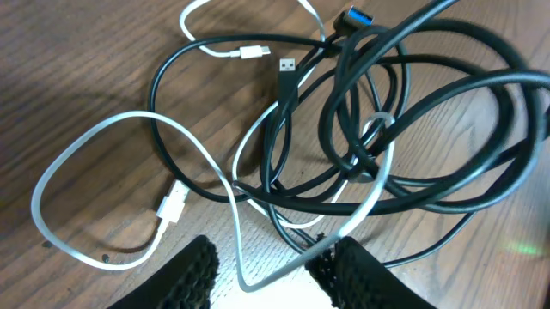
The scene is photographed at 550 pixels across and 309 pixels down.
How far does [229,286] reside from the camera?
191mm

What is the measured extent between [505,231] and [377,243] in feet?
0.588

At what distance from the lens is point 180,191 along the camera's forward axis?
184 millimetres

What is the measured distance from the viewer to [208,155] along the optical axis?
19.6cm

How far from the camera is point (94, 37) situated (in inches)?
7.29

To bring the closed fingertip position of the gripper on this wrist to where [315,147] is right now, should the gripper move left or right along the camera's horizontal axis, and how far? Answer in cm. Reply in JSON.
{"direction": "right", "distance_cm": 3.3}

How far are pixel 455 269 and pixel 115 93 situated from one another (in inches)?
13.05

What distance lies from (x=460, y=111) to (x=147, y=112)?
320 mm

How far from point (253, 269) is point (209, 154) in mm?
88

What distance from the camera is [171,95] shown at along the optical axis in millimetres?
198

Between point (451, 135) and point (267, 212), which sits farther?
point (451, 135)

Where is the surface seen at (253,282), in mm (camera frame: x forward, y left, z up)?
(197, 17, -91)

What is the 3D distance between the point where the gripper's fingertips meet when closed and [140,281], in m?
0.122

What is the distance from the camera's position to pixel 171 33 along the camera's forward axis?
0.205 m

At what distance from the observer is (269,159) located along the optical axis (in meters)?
0.199

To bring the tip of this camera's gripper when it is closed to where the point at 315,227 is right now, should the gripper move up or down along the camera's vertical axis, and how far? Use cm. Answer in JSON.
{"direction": "down", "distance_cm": 2.4}

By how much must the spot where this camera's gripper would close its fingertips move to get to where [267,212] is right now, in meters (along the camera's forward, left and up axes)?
(0.111, 0.006, -0.009)

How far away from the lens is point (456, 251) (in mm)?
275

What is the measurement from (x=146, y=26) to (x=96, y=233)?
145 millimetres

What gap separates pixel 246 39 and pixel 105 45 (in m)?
0.100

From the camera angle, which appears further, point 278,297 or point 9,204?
point 278,297

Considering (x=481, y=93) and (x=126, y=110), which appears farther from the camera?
(x=481, y=93)

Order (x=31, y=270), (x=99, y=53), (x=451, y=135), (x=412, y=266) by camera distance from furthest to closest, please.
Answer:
(x=451, y=135)
(x=412, y=266)
(x=99, y=53)
(x=31, y=270)

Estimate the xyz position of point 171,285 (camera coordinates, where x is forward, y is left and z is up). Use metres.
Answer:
(0.062, 0.024, -0.029)

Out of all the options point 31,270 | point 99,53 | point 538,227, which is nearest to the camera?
point 31,270

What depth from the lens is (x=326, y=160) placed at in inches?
9.28

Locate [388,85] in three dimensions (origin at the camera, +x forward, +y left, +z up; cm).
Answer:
(27.7, -11.0, 6.9)
